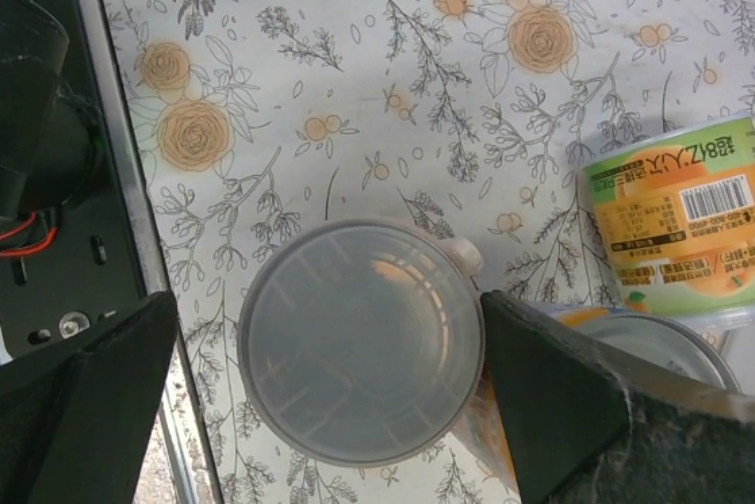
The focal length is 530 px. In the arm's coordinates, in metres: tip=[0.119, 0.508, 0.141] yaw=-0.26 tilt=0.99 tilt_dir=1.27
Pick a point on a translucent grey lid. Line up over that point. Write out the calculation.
Translucent grey lid: pixel (360, 325)
Spot straight below the gripper: (328, 299)
Offset right in the image ≈ 0.008 m
Offset up in the image ≈ -0.006 m
Image right, in the arm's axes = (cos(yaw), sin(yaw)) = (cos(-0.26), sin(-0.26)) = (0.966, -0.257)
Image up, in the arm's axes = (-sin(yaw), cos(yaw)) = (0.257, 0.966)
Move = offset right * image right + offset up * image up = 0.008 * (0.966, -0.257) + (-0.006) * (0.257, 0.966) = (0.006, -0.008) m
Goal = tip + move = (0.119, 0.508) + (0.006, -0.008) = (0.125, 0.500) m
Distance to move = sqrt(0.006^2 + (-0.008)^2) = 0.010 m
Already lined up (within 0.02 m)? 0.010 < 0.02, so yes
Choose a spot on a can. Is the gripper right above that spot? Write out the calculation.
Can: pixel (673, 194)
Spot straight below the gripper: (328, 299)
Offset right in the image ≈ 0.153 m
Offset up in the image ≈ 0.045 m
Image right, in the arm's axes = (cos(yaw), sin(yaw)) = (cos(-0.26), sin(-0.26)) = (0.966, -0.257)
Image up, in the arm's axes = (-sin(yaw), cos(yaw)) = (0.257, 0.966)
Move = offset right * image right + offset up * image up = 0.153 * (0.966, -0.257) + 0.045 * (0.257, 0.966) = (0.159, 0.004) m
Goal = tip + move = (0.119, 0.508) + (0.159, 0.004) = (0.278, 0.512) m
Distance to move = sqrt(0.159^2 + 0.004^2) = 0.159 m
Lined up (within 0.02 m)? 0.159 >= 0.02, so no
